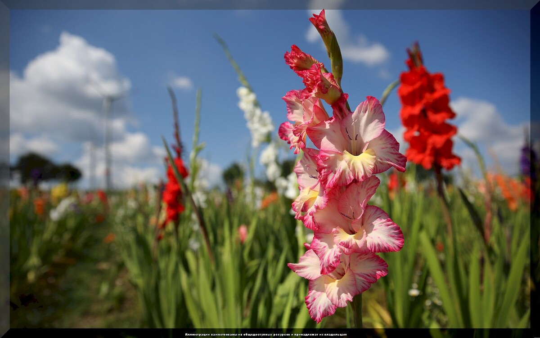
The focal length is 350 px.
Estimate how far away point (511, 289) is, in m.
0.79
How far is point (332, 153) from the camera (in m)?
0.42
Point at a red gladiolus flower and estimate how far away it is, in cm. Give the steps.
Pixel: (426, 115)
Endpoints: (412, 47), (436, 164)
Size in pixels = sqrt((436 - 412)**2 + (164 - 47)**2) = 119 px
Physical size ~ 34.4 cm
Distance = focal length * physical size / size in pixels = 350 * 34.4 / 119 = 101.2 cm
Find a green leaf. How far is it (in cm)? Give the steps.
Pixel: (438, 278)
Endpoints: (421, 232), (456, 326)
Size in pixels = sqrt((456 - 421)**2 + (326 - 232)**2) = 100 px
Physical size ~ 23.1 cm
Distance = focal length * physical size / size in pixels = 350 * 23.1 / 100 = 80.9 cm
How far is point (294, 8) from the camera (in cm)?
118.8
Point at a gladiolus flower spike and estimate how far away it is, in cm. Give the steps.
Pixel: (337, 183)
Endpoints: (322, 13), (346, 304)
Size in pixels = sqrt((346 - 322)**2 + (304 - 13)**2) = 292 px
Physical size ~ 36.0 cm
Distance = focal length * physical size / size in pixels = 350 * 36.0 / 292 = 43.2 cm
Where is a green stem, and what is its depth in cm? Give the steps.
Pixel: (443, 200)
Endpoints: (435, 164), (451, 237)
Size in pixels = sqrt((451 - 435)**2 + (237 - 164)**2) = 75 px
Physical size ~ 20.2 cm
Distance = focal length * physical size / size in pixels = 350 * 20.2 / 75 = 94.3 cm
